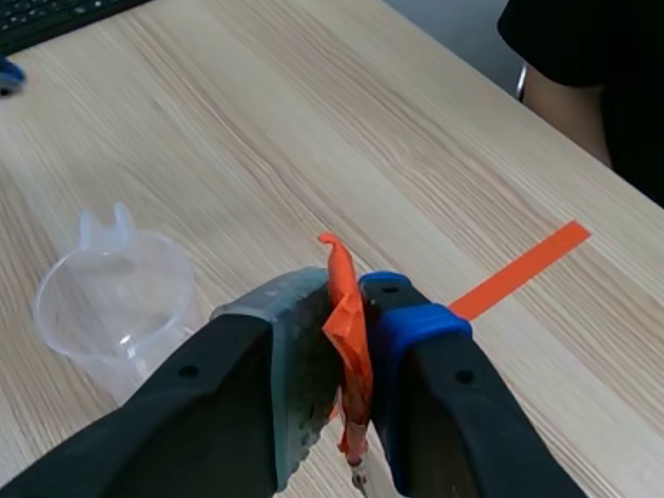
<question>Identify whichever of the surface at column 115, row 361 and the surface at column 527, row 157 lies farther from the camera.</question>
<answer>Comparing the surface at column 527, row 157 and the surface at column 115, row 361, the more distant object is the surface at column 527, row 157.</answer>
<question>How far away from the viewer does the surface at column 250, row 319 sit? In mm, please.</question>
<answer>Along the camera's viewing axis, the surface at column 250, row 319 is 104 millimeters out.</answer>
<question>How do the surface at column 114, row 152 and the surface at column 23, row 58 compare, which is closer to the camera?</question>
<answer>Looking at the surface at column 114, row 152 and the surface at column 23, row 58, the camera sits closer to the surface at column 114, row 152.</answer>
